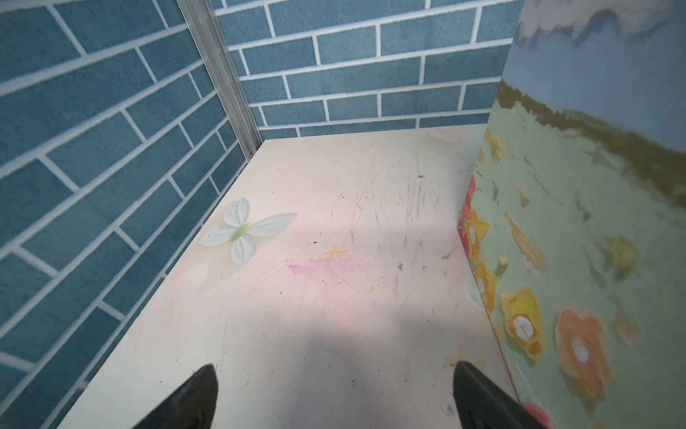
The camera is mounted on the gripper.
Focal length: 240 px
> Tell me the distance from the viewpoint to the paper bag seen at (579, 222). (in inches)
4.0 in
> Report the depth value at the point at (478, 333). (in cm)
17.5 cm
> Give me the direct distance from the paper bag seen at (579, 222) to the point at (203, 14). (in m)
0.482 m
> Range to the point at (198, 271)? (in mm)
267 mm
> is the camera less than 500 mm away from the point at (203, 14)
yes
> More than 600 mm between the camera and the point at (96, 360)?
no
